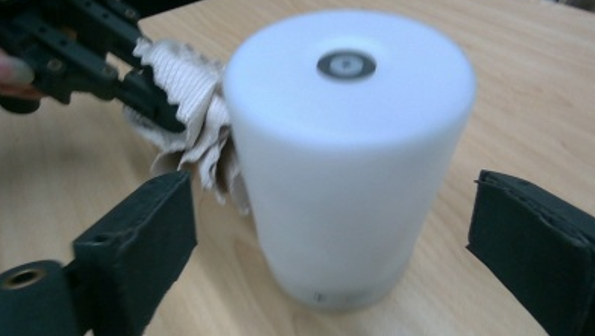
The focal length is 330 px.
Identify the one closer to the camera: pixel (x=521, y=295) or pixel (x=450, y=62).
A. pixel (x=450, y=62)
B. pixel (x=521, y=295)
B
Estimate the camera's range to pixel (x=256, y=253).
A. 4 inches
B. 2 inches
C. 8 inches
C
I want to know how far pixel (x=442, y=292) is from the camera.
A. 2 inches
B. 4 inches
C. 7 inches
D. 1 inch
C
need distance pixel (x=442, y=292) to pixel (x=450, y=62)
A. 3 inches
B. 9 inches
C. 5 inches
C
